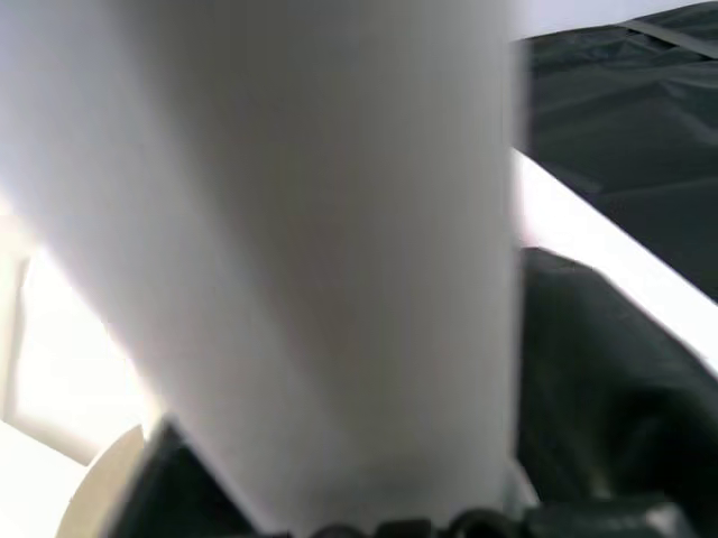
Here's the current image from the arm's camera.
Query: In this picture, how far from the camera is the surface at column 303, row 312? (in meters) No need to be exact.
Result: 0.06 meters
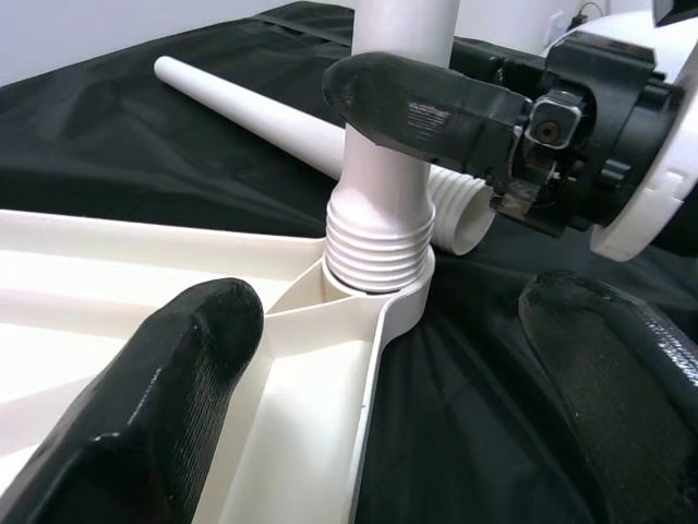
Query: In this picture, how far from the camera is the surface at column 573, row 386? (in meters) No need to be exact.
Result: 0.08 meters
